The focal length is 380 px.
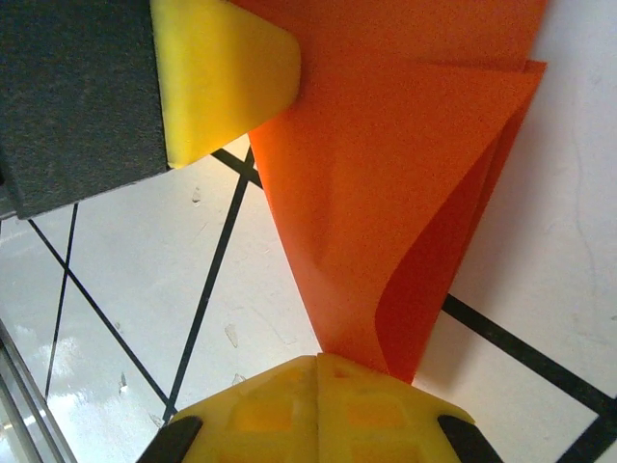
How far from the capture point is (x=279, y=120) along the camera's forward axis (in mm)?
99

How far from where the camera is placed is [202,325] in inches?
5.21

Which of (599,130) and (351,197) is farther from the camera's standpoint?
(351,197)

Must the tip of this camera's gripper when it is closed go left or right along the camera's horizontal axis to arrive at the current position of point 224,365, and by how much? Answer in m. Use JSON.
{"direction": "left", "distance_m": 0.030}

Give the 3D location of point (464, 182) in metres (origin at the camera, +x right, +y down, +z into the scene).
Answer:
(0.031, -0.010, 0.075)

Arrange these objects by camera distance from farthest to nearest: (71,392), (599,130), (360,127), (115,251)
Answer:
1. (71,392)
2. (115,251)
3. (360,127)
4. (599,130)

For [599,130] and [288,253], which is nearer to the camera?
[599,130]

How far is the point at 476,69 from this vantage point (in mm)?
71

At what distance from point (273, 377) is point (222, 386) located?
59 millimetres

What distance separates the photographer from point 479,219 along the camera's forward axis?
7.6cm

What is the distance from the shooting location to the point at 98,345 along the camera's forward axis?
0.600ft

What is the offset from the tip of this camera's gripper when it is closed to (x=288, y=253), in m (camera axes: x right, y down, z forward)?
(-0.007, -0.030, 0.010)

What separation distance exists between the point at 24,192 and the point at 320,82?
6.7 cm

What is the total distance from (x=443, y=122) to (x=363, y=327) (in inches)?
1.91

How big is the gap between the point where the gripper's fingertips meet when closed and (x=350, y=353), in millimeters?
10

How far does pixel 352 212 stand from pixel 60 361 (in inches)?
8.32

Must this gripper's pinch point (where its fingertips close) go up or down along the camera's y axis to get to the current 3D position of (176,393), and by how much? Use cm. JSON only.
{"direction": "down", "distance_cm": 2.6}

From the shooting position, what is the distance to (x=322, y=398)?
6.9 cm

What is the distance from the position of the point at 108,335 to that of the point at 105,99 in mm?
139

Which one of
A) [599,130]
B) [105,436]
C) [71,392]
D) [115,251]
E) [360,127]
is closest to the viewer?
[599,130]

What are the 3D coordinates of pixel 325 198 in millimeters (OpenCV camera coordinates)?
(4, -9, 93)

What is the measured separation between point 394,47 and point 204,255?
8.5 cm

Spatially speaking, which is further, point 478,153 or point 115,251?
point 115,251

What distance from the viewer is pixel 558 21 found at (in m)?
0.07

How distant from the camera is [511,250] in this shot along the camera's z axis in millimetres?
73

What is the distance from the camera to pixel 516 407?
7.5 cm

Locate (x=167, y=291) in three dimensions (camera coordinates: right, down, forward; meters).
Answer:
(-0.053, 0.021, 0.144)
